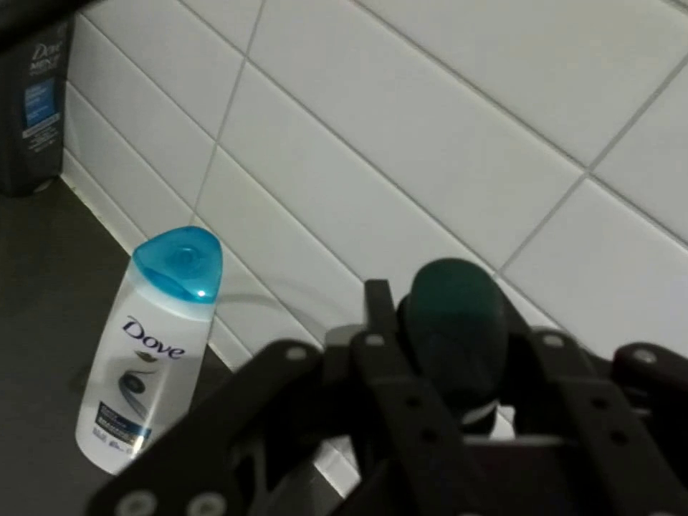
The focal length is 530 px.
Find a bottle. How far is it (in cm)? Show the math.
Location: (145, 371)
Edge pixels: (102, 335), (200, 363)
Apparent size = sqrt((200 - 102)**2 + (363 - 335)**2) = 102 px
True size ~ 6.2 cm
Depth = focal length * true size / apparent size = 530 * 6.2 / 102 = 32.2 cm
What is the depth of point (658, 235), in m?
0.251
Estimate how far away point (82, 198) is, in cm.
58.5
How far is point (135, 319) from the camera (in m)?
0.295
